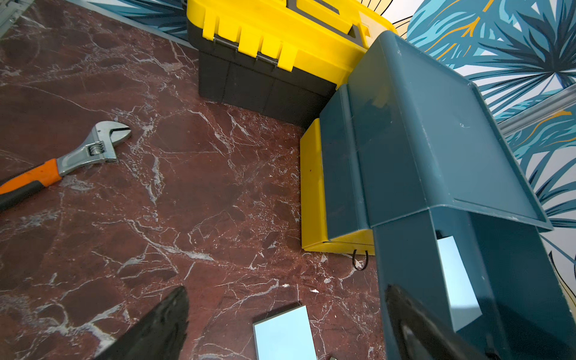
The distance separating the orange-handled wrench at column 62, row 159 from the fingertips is 12.4 in.
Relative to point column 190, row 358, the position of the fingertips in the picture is higher.
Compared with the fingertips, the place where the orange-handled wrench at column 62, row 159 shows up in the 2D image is higher.
